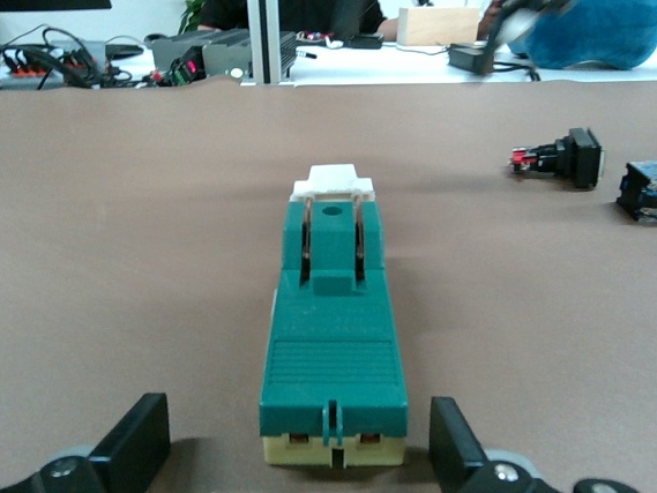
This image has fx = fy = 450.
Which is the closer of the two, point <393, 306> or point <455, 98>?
Point <393, 306>
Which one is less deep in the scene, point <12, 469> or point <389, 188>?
Point <12, 469>
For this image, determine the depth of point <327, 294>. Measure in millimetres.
About 168mm
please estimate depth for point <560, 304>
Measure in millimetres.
About 213mm
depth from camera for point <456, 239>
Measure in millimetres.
About 269mm
